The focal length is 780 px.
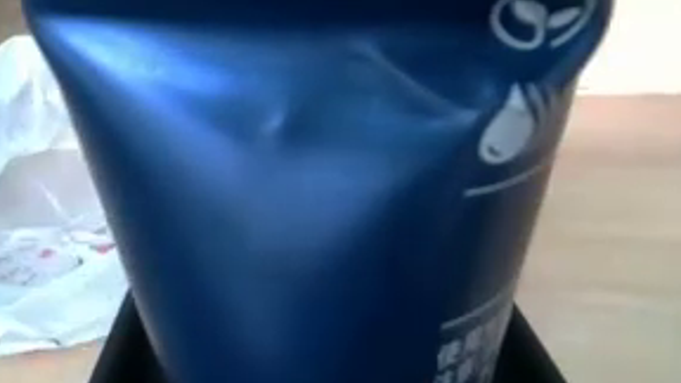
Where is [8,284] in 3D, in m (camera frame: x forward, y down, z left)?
(0.484, 0.061, 0.216)

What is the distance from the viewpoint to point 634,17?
0.597 meters

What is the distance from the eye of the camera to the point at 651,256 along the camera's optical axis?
0.410 meters

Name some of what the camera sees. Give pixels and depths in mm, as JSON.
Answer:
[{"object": "lotion tube", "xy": [306, 143], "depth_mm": 50}]

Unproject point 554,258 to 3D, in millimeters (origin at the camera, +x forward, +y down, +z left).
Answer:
(421, 36, -110)

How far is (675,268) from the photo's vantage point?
39.7 centimetres

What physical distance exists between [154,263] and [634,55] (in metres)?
0.607

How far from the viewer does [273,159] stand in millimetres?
50

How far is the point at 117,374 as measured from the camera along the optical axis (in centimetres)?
8.4

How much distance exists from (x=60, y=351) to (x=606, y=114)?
0.411 metres

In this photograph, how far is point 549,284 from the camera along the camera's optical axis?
15.78 inches

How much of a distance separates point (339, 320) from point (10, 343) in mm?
364

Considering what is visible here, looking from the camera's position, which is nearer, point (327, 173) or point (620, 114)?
point (327, 173)

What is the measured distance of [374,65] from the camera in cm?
4.9

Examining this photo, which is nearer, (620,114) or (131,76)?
(131,76)

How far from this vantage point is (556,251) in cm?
42.9

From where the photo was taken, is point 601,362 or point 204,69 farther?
point 601,362

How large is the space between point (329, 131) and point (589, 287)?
1.205ft
